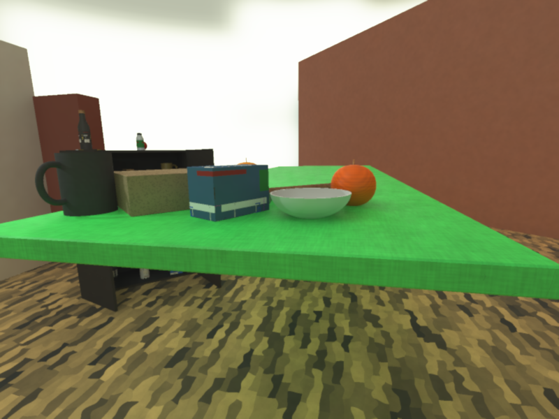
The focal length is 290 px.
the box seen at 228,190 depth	0.435 m.
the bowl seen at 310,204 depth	0.400 m.
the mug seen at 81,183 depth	0.473 m.
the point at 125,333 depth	1.343 m.
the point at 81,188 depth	0.474 m.
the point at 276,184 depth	0.922 m.
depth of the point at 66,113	2.066 m.
